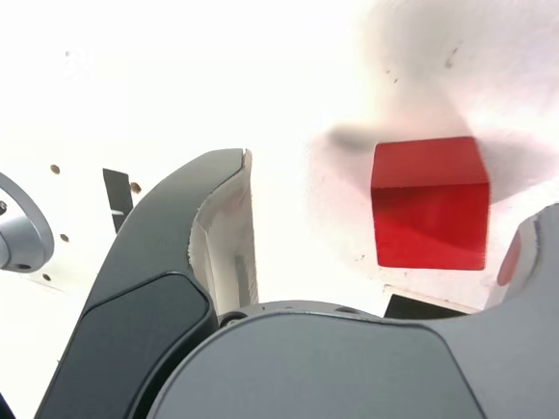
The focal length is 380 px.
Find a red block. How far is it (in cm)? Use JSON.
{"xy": [429, 183], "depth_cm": 13.6}
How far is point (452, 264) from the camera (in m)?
0.147
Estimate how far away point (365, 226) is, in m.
0.202
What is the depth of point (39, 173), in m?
0.268
